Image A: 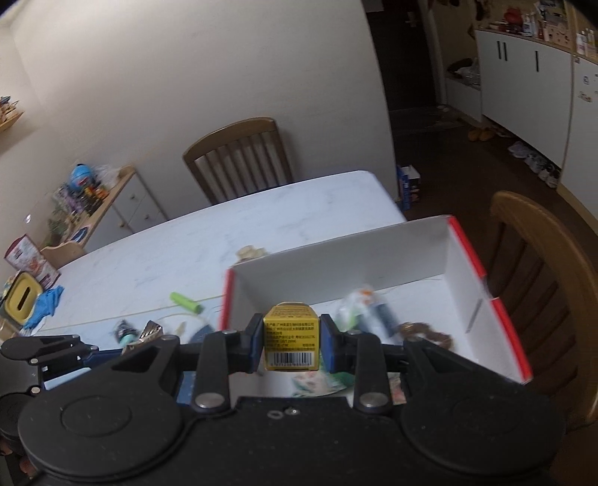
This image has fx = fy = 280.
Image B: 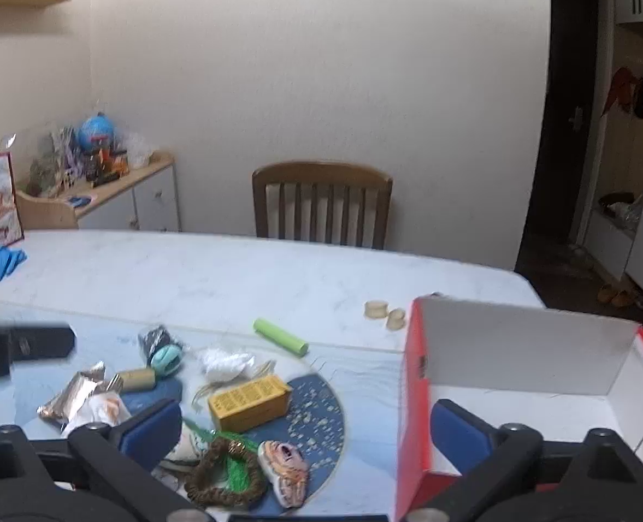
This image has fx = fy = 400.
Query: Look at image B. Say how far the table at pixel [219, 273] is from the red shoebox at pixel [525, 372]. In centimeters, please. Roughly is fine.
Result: Approx. 48 centimeters.
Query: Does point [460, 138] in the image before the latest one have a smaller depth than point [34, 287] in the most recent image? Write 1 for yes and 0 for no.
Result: 0
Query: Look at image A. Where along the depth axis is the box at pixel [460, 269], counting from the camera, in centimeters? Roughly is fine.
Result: Approx. 28 centimeters.
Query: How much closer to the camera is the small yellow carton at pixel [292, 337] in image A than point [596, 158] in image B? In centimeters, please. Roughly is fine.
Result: 236 centimeters.
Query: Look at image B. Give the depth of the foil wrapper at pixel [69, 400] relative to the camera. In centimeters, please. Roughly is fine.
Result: Approx. 33 centimeters.
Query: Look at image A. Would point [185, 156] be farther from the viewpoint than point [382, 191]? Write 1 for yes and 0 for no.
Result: 1
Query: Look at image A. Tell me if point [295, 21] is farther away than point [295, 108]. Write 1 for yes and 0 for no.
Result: 0
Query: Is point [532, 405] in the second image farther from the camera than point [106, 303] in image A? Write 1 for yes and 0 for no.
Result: 0
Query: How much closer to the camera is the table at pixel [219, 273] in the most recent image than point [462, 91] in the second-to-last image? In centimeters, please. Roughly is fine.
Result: 127 centimeters.
